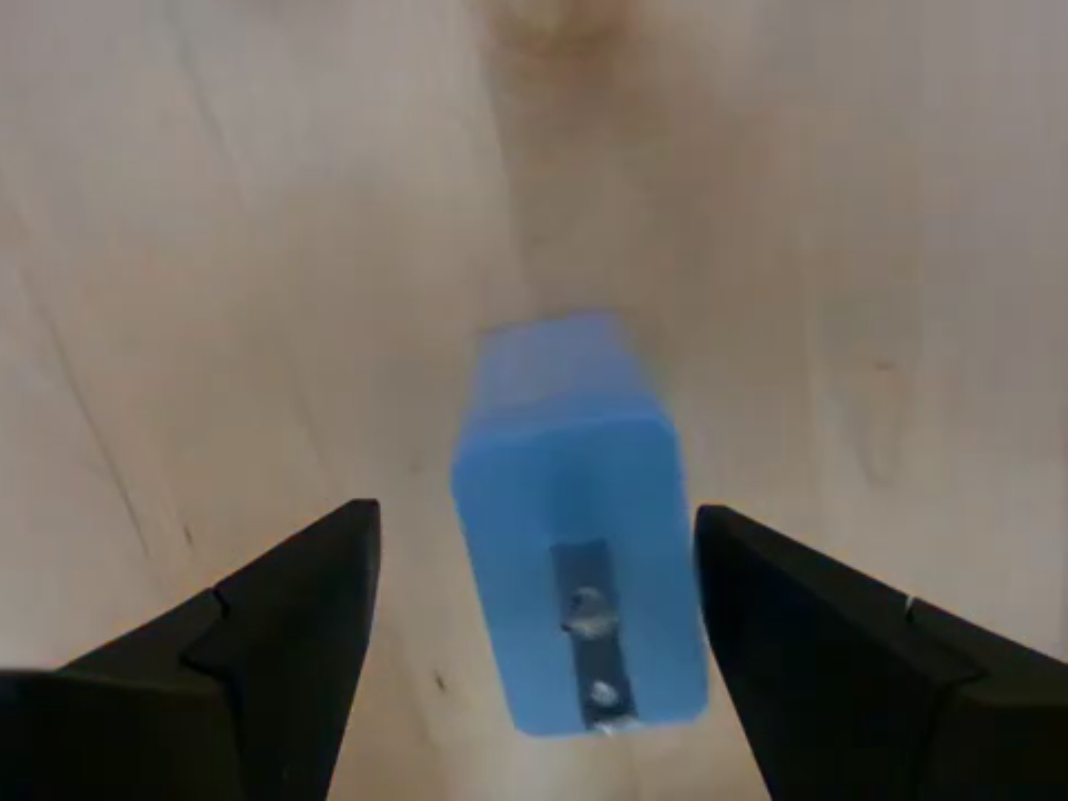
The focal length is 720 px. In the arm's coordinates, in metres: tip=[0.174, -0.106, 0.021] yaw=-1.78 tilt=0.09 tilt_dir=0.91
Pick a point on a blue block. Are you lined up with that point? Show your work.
Blue block: pixel (566, 468)
Where the gripper would land: (533, 533)
Error right in the image ~ 0.004 m
Error up in the image ~ 0.014 m
Image right, in the arm's axes = (cos(yaw), sin(yaw)) = (cos(-1.78), sin(-1.78)) = (-0.208, -0.978)
Image up, in the arm's axes = (-sin(yaw), cos(yaw)) = (0.978, -0.208)
Move = error right * image right + error up * image up = 0.004 * (-0.208, -0.978) + 0.014 * (0.978, -0.208) = (0.013, -0.007) m
New position = tip + move = (0.174, -0.106) + (0.013, -0.007) = (0.187, -0.113) m
Distance to move = sqrt(0.013**2 + (-0.007)**2) = 0.015 m
Lined up (within 0.02 m)? 0.015 < 0.02, so yes
